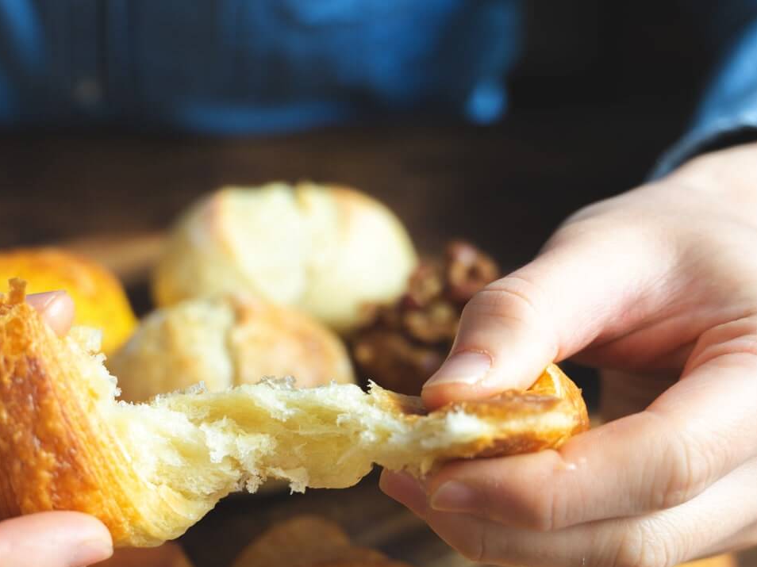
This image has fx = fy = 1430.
> wondering how long the round bread roll seen at (289, 250) is
Answer in a sentence.
I make the round bread roll seen at (289, 250) about 80mm.
> Depth check: which is nearer the camera, the round bread roll seen at (289, 250) or the baked pastry seen at (144, 448)? Tell me briefly.
Going with the baked pastry.
> I need the actual distance from the baked pastry seen at (144, 448) to the round bread roll seen at (289, 250), not the on-screen one. Tell me briefly.
Around 210mm.
